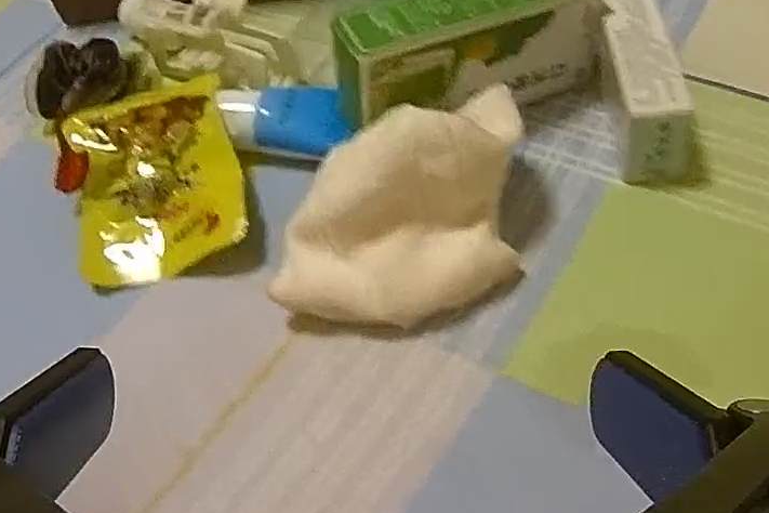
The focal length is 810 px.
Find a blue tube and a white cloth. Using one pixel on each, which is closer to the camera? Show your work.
Blue tube: at (296, 123), depth ~ 36.0 cm
White cloth: at (393, 240), depth ~ 29.2 cm
Comparison: 29.2 < 36.0
Closer to the camera: white cloth
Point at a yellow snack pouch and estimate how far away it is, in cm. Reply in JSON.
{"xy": [164, 186], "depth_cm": 34.9}
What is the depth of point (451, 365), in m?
0.28
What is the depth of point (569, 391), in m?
0.26
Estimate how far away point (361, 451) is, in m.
0.27
